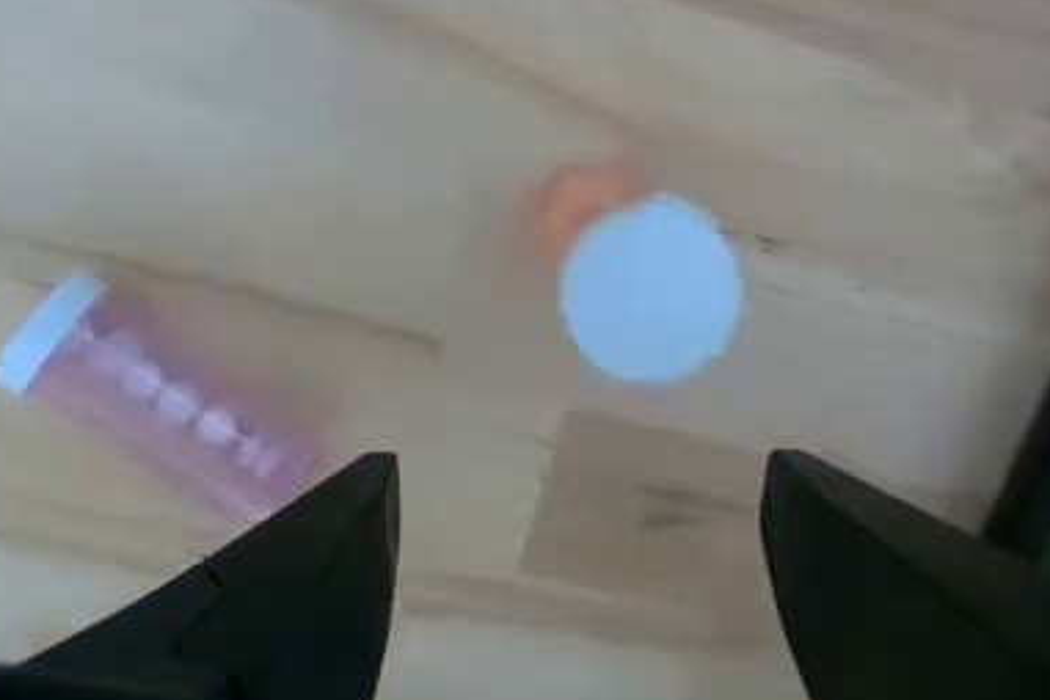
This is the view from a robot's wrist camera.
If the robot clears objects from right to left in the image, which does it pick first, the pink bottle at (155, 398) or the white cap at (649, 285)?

The white cap

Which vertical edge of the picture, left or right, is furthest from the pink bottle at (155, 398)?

Right

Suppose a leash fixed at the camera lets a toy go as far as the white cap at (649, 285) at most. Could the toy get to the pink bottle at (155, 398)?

No

